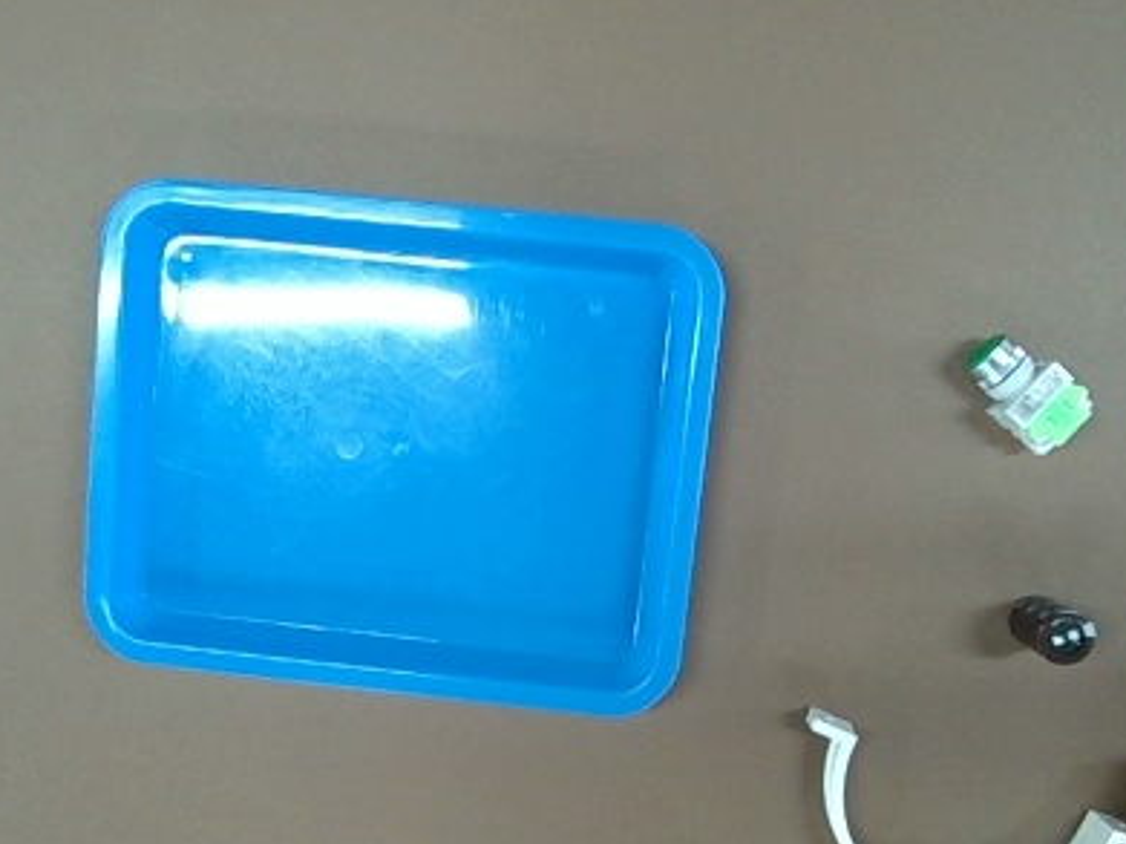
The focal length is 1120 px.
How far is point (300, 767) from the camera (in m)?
0.656
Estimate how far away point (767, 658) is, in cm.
63.4
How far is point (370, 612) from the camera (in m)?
0.641
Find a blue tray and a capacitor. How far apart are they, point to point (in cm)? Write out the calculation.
Blue tray: at (398, 439), depth ≈ 62.7 cm
Capacitor: at (1046, 626), depth ≈ 57.6 cm
Offset in the image plane ≈ 35.6 cm
Depth offset = 62.7 - 57.6 = 5.1 cm
Distance = √(offset in the image plane² + depth offset²) = √(35.6² + 5.1²) = 36.0 cm
